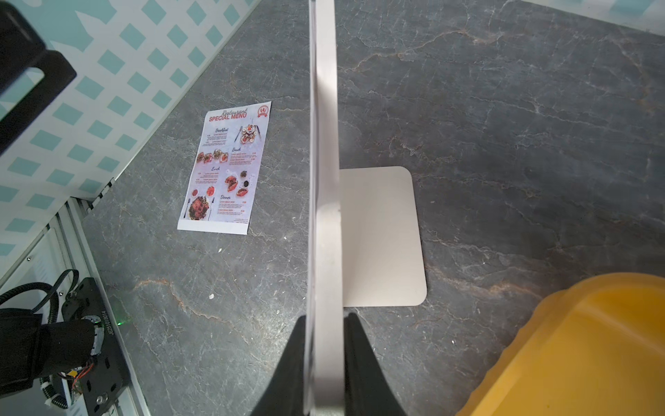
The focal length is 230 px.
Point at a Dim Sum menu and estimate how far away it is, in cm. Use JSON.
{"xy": [218, 204], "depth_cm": 37.1}
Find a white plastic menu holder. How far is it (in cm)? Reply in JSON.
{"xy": [324, 335], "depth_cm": 6.5}
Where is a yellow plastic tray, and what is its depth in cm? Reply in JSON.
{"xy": [583, 361], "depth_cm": 19.6}
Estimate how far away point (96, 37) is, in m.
0.407
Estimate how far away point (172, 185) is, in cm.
41.7
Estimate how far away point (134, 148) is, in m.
0.542
